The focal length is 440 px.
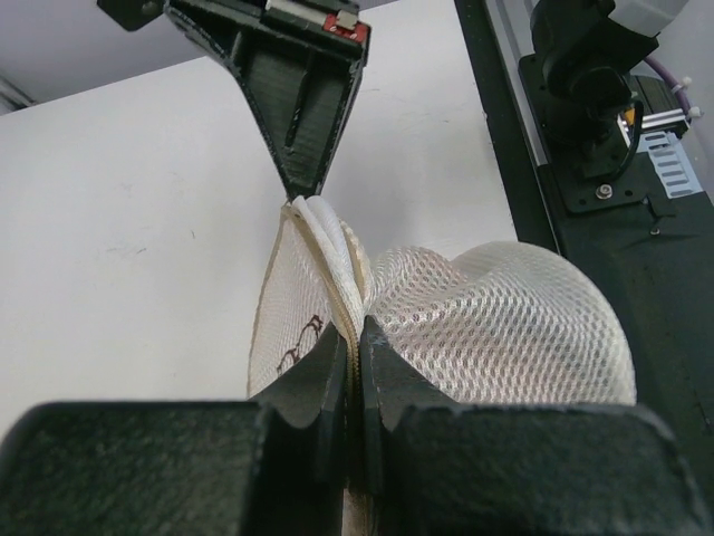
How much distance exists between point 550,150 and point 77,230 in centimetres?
55.5

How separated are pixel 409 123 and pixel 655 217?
25.8cm

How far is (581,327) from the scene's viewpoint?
18.2 cm

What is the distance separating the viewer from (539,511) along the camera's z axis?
0.094 ft

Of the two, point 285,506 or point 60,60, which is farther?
point 60,60

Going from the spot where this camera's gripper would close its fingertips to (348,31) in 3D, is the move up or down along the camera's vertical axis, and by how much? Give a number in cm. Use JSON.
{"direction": "up", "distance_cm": 13.5}

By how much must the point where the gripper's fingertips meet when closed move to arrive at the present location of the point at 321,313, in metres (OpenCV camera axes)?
(-0.013, -0.003, 0.019)

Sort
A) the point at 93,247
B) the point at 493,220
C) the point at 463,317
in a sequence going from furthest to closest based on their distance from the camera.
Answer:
the point at 93,247 → the point at 493,220 → the point at 463,317

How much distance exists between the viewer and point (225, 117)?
0.552 meters

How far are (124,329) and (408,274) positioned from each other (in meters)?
0.400

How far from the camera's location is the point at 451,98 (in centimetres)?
48.6

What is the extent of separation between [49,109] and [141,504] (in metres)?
0.801

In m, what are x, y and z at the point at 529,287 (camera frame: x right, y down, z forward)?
(0.076, 0.006, 0.197)

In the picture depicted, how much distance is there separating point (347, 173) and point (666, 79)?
33.2 cm

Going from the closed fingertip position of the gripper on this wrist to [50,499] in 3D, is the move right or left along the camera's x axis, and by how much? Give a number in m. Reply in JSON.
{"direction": "left", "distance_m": 0.019}

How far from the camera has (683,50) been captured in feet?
1.447

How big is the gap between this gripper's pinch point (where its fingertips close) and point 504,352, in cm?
7.4

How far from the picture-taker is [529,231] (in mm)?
414

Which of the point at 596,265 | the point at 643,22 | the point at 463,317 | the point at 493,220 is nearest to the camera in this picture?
the point at 463,317

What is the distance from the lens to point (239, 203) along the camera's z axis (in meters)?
0.497

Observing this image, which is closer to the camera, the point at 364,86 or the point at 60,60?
the point at 364,86

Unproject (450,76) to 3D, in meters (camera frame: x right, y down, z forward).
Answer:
(0.103, -0.227, 0.498)

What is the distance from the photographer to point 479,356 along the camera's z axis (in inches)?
7.17

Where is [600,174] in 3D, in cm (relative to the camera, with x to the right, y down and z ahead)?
(22.3, -9.3, 40.2)

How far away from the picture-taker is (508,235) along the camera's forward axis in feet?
1.365

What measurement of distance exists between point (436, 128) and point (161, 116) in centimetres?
36.9

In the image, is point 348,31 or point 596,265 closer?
point 348,31
